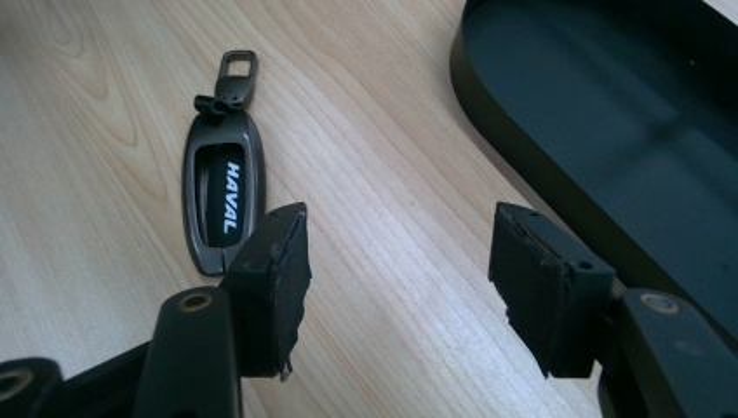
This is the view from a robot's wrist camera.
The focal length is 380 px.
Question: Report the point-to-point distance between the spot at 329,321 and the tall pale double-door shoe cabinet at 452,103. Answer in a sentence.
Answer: I don't see a tall pale double-door shoe cabinet.

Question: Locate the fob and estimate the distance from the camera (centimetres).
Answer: 221,197, 19.2 cm

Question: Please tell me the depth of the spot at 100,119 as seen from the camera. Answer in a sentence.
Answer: It's roughly 21.5 cm from the lens.

